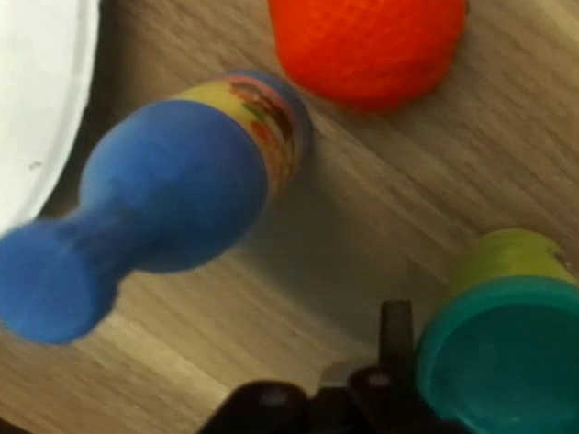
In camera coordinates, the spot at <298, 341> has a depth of 0.218 m.
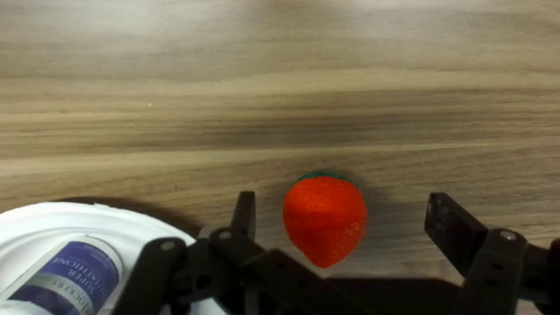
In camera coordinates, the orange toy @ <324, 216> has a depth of 0.155 m.
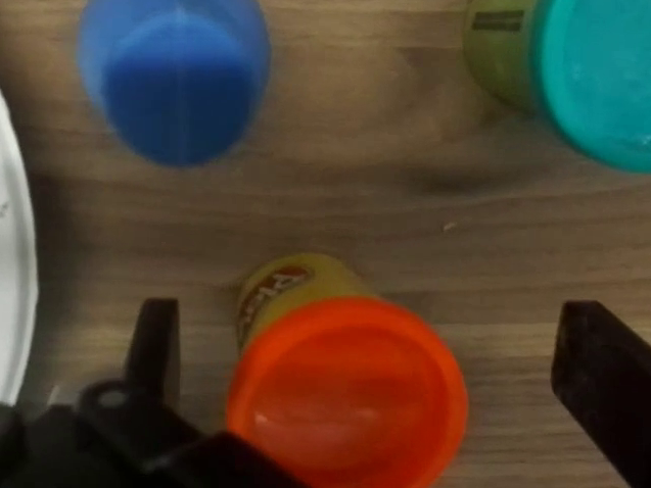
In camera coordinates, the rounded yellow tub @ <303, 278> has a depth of 0.181 m.
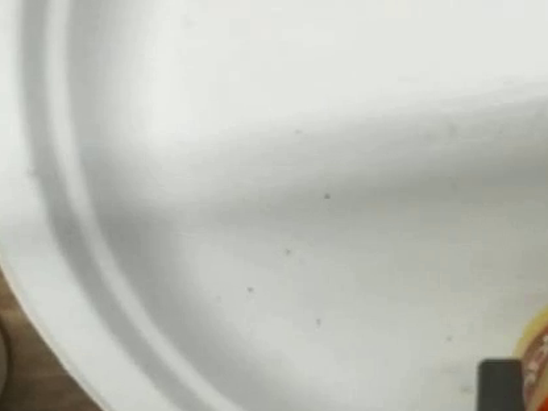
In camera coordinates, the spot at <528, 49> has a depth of 0.196 m.
